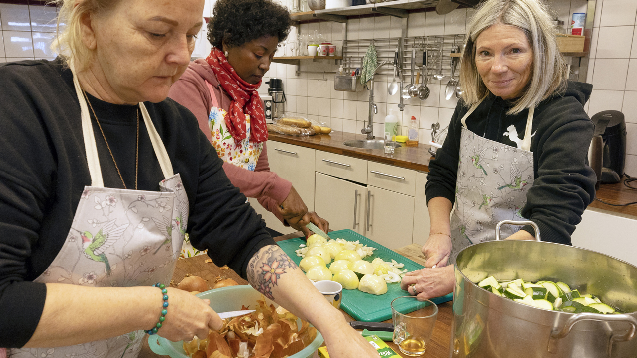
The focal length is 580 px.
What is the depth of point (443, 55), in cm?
266.5
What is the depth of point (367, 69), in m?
2.93
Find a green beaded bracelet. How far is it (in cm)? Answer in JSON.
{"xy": [163, 309], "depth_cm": 87.4}
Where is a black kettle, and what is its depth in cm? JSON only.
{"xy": [608, 147], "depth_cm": 202.2}
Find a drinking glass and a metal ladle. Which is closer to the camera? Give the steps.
Drinking glass: pixel (413, 323), depth ≈ 102.8 cm
Metal ladle: pixel (412, 85), depth ≈ 277.0 cm
Compare the depths: 102.8 < 277.0
Answer: drinking glass
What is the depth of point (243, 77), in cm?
168.2
